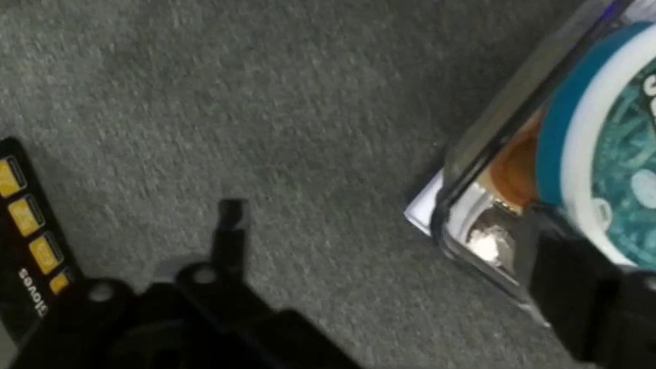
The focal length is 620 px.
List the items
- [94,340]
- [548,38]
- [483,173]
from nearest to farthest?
1. [94,340]
2. [483,173]
3. [548,38]

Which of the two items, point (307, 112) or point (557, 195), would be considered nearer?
point (557, 195)

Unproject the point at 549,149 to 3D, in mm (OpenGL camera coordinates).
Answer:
(62, 10, -182)

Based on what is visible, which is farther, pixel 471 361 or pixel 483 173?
pixel 471 361

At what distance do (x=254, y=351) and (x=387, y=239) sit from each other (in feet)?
0.57

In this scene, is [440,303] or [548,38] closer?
[548,38]

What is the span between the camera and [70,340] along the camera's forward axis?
0.10 metres

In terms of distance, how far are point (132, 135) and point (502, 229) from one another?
0.15 metres

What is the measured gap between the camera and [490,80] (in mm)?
243

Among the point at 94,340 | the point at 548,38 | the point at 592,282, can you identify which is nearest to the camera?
the point at 94,340

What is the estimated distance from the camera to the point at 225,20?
237mm

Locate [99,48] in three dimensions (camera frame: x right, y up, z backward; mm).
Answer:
(-90, 54, -239)

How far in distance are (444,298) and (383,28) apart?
4.51 inches

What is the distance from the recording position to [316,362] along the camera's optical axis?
3.52 inches

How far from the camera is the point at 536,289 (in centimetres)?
15.9

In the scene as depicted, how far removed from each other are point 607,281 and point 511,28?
0.437ft

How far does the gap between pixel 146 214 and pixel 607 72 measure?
0.18 m

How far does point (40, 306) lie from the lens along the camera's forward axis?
0.754 ft

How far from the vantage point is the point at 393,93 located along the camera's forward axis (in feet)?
0.80

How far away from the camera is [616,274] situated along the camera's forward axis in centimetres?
13.1

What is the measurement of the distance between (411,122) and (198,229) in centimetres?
9.8

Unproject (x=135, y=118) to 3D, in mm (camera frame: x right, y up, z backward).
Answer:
(-78, 27, -247)

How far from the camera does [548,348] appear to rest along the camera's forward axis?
273 mm
